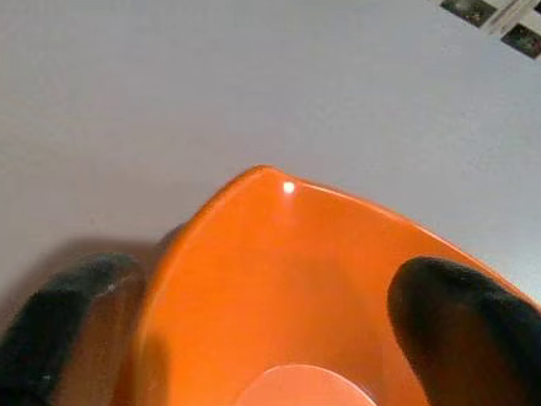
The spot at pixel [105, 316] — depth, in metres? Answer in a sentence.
The z-distance from the camera to the spot at pixel [105, 316] is 0.080 m.

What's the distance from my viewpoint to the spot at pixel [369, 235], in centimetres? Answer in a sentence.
From the lens, the spot at pixel [369, 235] is about 18.4 cm away.

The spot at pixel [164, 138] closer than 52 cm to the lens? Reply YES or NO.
YES

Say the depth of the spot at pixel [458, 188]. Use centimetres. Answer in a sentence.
From the lens, the spot at pixel [458, 188] is about 36.7 cm away.

